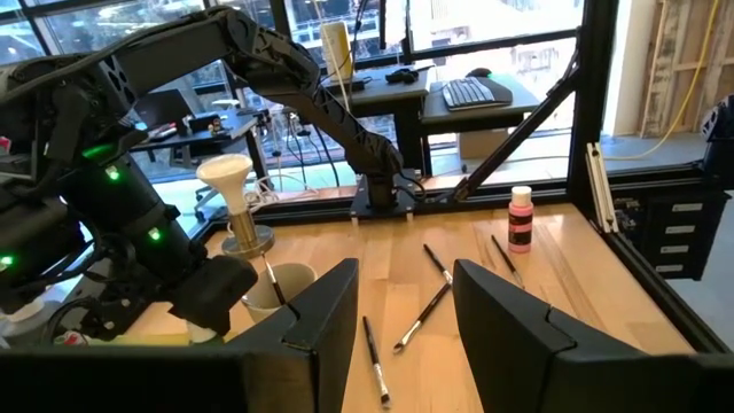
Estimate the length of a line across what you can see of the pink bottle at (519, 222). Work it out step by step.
True span: about 10.5 cm
Endpoints: (518, 253), (522, 186)
Apparent span = sqrt((522 - 518)^2 + (253 - 186)^2) = 67 px
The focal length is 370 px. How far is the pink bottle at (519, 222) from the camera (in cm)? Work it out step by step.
Distance = focal length * true span / apparent span = 370 * 10.5 / 67 = 58.0 cm
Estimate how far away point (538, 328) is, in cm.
6.5
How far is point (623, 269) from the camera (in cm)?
50.4
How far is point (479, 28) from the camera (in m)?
3.297
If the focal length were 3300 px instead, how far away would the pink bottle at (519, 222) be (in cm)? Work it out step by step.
Distance = focal length * true span / apparent span = 3300 * 10.5 / 67 = 517.2 cm
